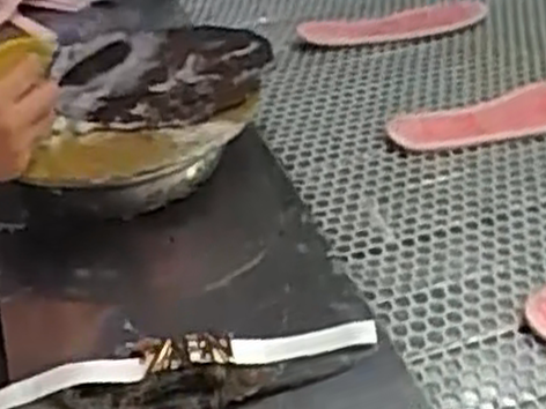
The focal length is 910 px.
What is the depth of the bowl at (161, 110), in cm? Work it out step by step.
Endpoints: (54, 58), (273, 58)
Physical size ~ 18.8 cm
Size in the image = 273 - 54 = 219 px
Distance = focal length * physical size / size in the image = 910 * 18.8 / 219 = 78.1 cm
